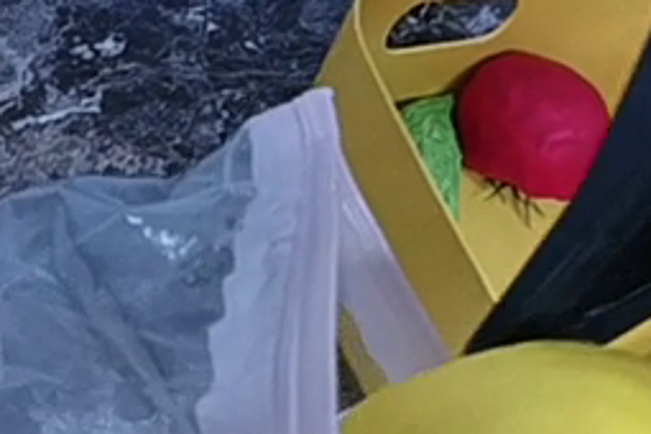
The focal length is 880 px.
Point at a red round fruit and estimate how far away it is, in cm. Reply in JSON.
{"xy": [534, 121], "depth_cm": 41.5}
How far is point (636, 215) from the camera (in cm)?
13.7
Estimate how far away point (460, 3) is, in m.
0.416
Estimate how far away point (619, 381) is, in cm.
11.4
